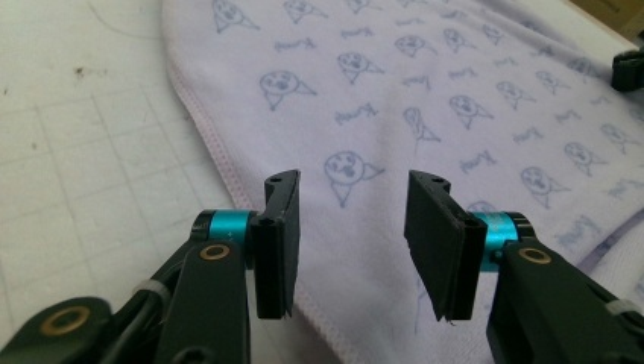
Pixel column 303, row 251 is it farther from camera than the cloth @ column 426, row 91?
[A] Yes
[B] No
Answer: [B] No
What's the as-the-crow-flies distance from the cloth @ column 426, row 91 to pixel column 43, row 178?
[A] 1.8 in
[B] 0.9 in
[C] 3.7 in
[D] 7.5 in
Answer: [D] 7.5 in
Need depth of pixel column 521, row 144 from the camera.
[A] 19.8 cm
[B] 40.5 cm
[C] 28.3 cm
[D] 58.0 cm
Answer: [A] 19.8 cm
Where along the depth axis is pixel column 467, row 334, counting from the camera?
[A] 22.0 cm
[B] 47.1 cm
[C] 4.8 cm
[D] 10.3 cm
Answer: [D] 10.3 cm
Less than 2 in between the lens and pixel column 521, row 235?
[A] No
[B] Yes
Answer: [A] No
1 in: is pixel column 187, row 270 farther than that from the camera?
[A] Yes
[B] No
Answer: [A] Yes
